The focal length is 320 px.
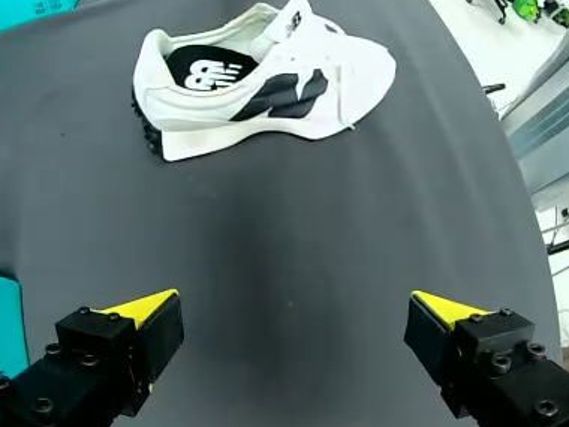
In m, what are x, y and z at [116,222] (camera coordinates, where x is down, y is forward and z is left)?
(0.012, 0.270, 0.159)

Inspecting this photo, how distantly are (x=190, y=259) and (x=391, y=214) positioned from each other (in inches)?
8.11

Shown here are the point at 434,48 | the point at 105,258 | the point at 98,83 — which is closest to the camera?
the point at 105,258

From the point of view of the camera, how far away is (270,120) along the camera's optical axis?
301mm

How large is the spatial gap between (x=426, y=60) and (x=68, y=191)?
20.18 inches

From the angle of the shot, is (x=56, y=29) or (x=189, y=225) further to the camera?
(x=56, y=29)

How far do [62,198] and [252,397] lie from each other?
0.26m

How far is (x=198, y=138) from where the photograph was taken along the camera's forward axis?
0.957 feet

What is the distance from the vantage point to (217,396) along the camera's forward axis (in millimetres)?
242

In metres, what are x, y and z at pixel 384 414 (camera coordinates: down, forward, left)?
(0.203, 0.258, -0.095)

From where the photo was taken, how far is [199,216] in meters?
0.29

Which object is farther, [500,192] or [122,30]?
[500,192]

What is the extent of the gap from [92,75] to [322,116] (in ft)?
0.93

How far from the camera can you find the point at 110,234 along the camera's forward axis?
26.5 cm

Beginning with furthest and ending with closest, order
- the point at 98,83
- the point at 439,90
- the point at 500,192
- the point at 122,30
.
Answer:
the point at 439,90 > the point at 500,192 > the point at 122,30 > the point at 98,83

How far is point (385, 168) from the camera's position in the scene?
33.8 centimetres

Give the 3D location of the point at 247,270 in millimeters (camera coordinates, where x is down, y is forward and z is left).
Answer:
(51, 281, 33)

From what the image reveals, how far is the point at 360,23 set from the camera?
1.358ft

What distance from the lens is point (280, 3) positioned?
0.40 m

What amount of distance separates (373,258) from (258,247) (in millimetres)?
114

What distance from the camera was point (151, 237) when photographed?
27.3cm

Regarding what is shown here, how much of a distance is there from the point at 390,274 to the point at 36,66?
1.676 feet

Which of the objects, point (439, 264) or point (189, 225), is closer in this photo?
point (189, 225)
